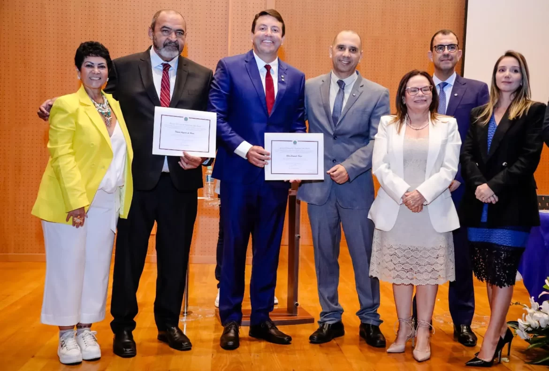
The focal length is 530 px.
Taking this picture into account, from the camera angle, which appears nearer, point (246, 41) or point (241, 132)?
point (241, 132)

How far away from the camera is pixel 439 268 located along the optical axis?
3121 mm

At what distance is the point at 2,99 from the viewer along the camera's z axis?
232 inches

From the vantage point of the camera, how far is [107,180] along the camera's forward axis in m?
2.97

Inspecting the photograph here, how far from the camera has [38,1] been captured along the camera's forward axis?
5859mm

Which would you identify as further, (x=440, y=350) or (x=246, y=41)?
(x=246, y=41)

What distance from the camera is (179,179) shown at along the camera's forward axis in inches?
125

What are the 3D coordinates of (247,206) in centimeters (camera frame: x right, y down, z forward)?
(-17, 13, 333)

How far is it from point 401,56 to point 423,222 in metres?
4.73

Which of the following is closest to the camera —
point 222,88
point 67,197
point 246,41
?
point 67,197

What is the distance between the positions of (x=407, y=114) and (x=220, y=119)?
117cm

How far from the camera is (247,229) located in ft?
11.1

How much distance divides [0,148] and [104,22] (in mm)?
1839

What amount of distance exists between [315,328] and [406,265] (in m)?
0.99

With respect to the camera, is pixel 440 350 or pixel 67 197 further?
pixel 440 350

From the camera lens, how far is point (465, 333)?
3.50 metres

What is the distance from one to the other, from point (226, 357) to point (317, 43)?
526 centimetres

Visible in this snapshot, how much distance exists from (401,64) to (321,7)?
53.9 inches

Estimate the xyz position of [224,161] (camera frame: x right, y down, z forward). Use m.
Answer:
(-0.31, -0.15, 3.35)

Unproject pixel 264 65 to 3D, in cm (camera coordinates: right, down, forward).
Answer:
(-7, -78, 341)

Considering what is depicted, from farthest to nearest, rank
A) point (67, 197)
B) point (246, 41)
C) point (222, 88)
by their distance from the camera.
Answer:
point (246, 41), point (222, 88), point (67, 197)

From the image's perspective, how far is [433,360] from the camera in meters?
3.15

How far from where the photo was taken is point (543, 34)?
6586 millimetres
